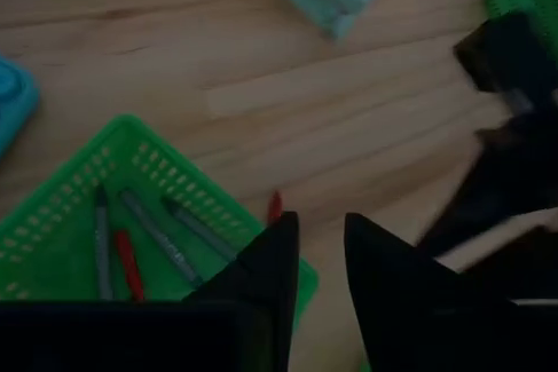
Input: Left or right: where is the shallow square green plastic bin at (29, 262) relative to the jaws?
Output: That's left.
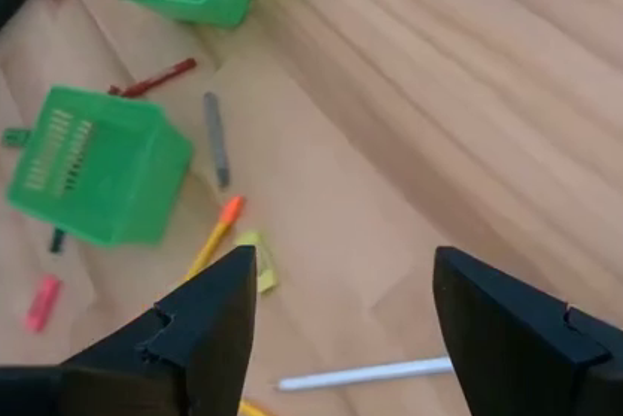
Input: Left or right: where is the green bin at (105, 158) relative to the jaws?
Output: That's left.
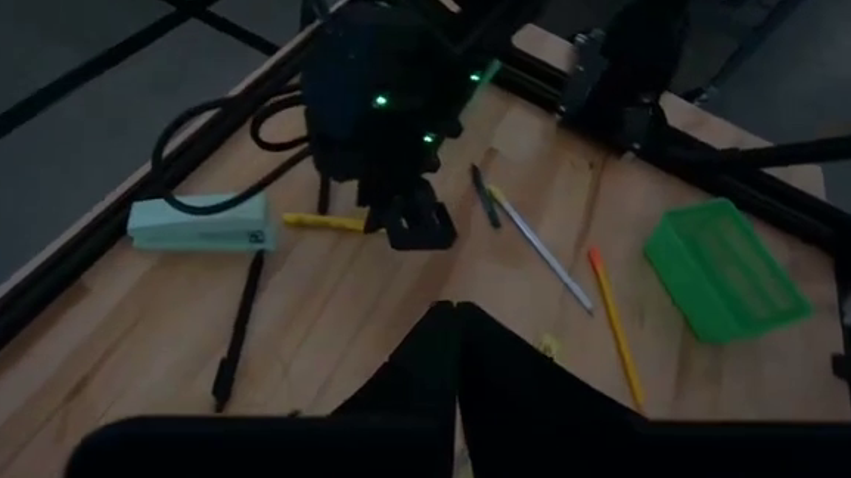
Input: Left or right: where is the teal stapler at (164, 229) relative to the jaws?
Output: That's left.
